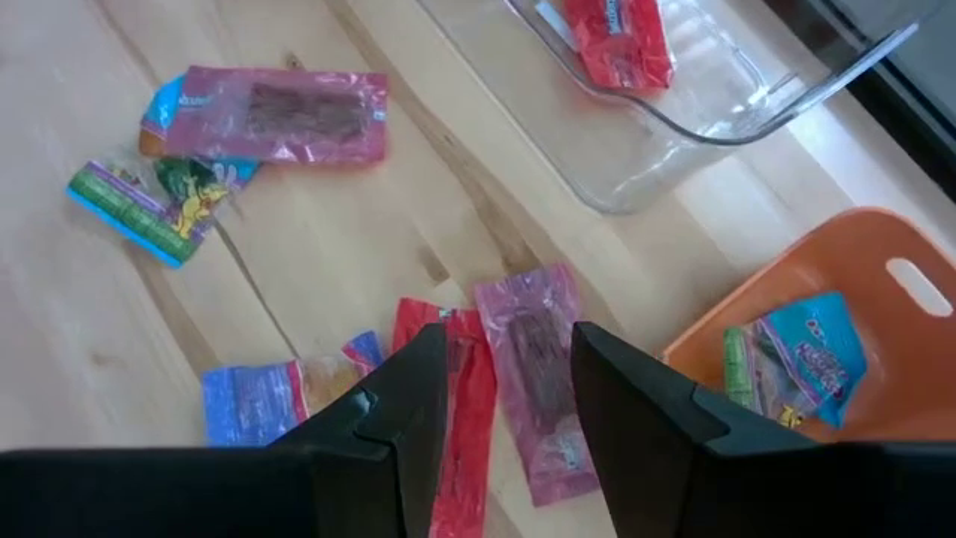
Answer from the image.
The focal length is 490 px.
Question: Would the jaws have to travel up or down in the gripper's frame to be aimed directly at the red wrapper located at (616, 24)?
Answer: up

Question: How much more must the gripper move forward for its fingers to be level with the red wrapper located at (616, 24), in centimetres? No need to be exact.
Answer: 22cm

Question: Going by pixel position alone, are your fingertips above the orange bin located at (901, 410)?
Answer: yes

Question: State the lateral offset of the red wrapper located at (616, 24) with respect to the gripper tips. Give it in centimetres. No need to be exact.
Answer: 7cm right

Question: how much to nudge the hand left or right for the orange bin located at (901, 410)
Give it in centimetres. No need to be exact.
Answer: 20cm right

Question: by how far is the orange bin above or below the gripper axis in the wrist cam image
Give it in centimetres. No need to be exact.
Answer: 9cm down

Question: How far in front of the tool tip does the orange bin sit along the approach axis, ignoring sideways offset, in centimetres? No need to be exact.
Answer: 10cm

